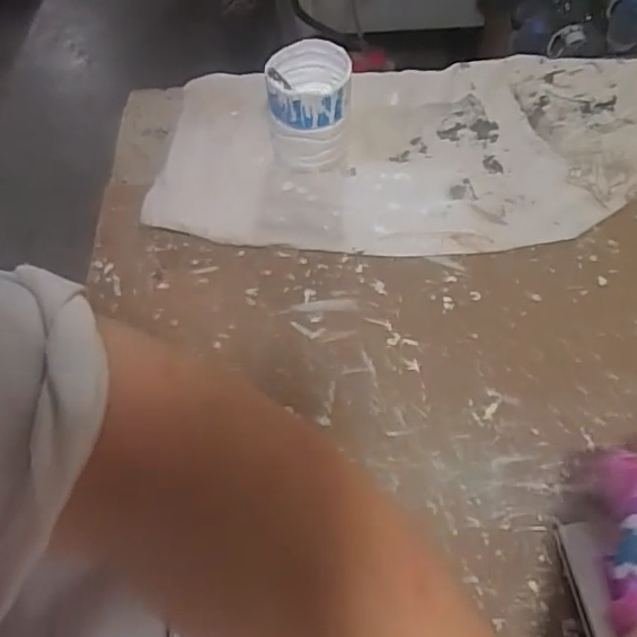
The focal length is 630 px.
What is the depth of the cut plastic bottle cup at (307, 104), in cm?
50.3
